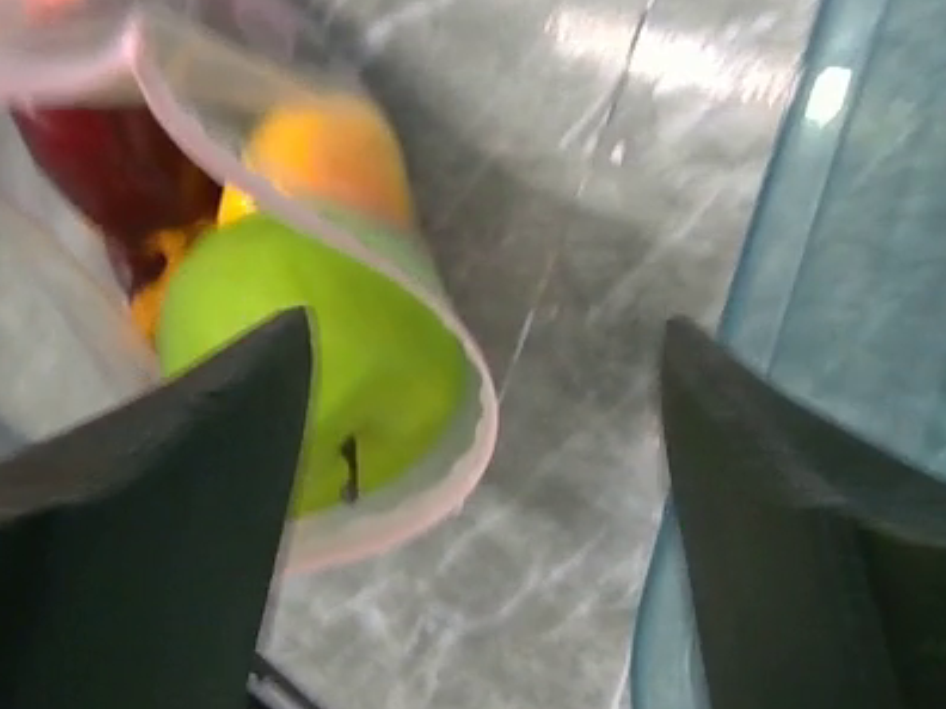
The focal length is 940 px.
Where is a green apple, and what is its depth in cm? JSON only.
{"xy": [390, 368], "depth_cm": 22.3}
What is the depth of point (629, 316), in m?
0.322
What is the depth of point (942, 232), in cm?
27.3
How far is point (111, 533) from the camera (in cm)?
7.7
